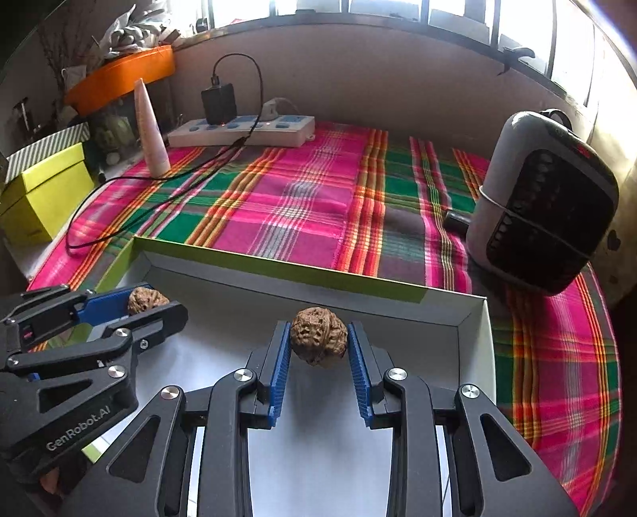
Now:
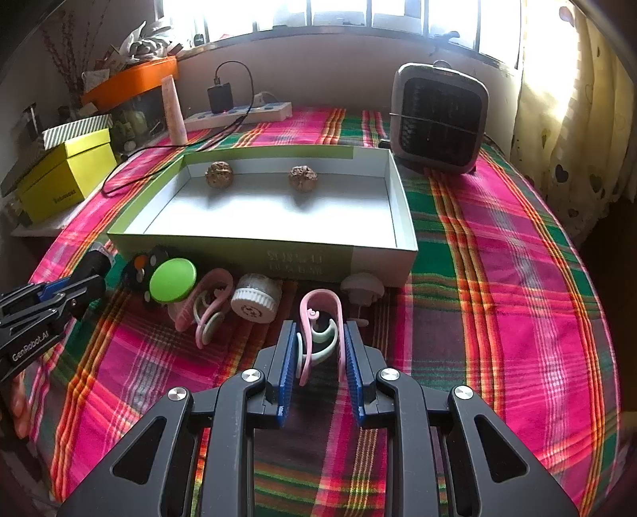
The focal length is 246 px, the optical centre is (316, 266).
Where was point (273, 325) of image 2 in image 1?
out of view
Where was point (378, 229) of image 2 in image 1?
hidden
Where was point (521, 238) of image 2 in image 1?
[582, 406]
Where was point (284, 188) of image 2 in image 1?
hidden
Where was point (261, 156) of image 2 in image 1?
[252, 271]
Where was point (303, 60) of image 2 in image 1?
[334, 58]
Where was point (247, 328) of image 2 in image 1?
out of view
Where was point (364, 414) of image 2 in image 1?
on the gripper
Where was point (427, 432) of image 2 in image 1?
on the gripper
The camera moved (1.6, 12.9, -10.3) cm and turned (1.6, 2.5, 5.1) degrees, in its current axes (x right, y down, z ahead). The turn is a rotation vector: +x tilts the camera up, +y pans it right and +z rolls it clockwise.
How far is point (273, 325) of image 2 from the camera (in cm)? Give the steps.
Same point in image 1: out of view, so can't triangulate
Estimated depth ≈ 14.2 cm
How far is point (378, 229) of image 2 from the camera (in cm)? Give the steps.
Same point in image 1: hidden, so can't triangulate
Estimated depth ≈ 19.0 cm
